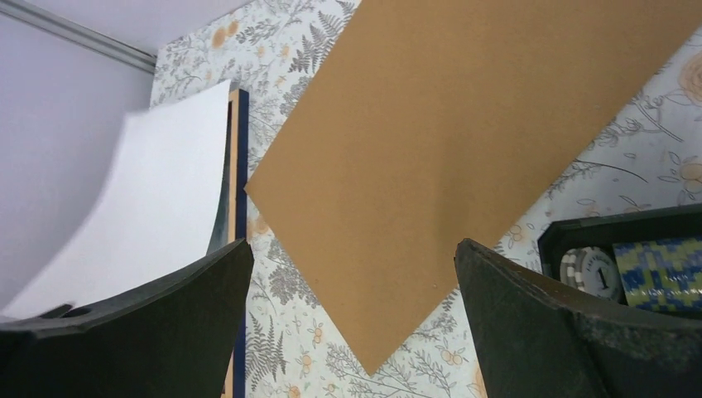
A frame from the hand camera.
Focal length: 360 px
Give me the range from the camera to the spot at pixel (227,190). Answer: Roughly 53.8 centimetres
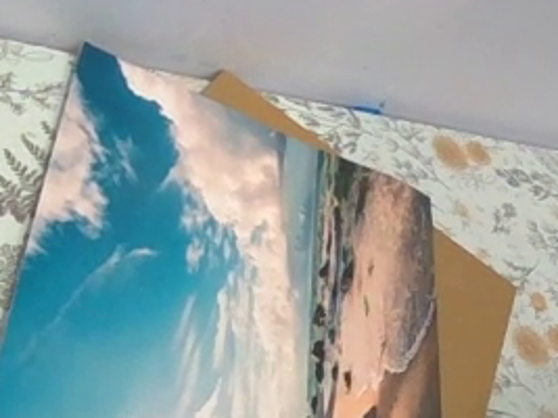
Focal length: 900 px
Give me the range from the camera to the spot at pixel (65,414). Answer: Roughly 50.5 centimetres
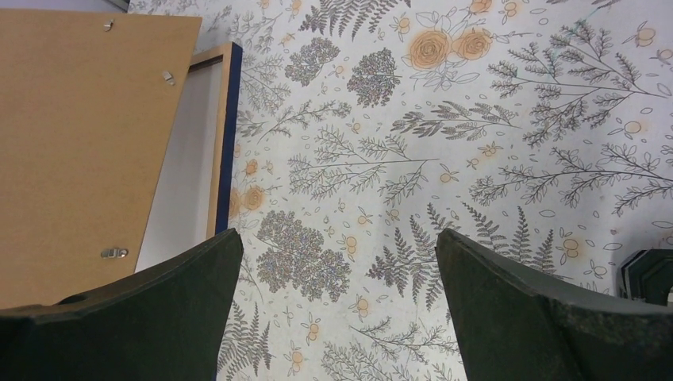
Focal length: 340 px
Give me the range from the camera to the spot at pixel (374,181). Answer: Roughly 33.5 centimetres
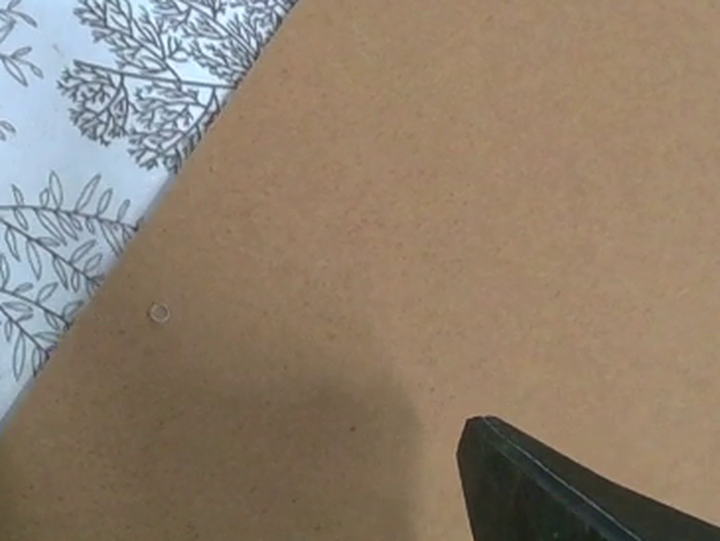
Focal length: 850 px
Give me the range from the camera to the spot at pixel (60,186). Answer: Roughly 15.7 centimetres
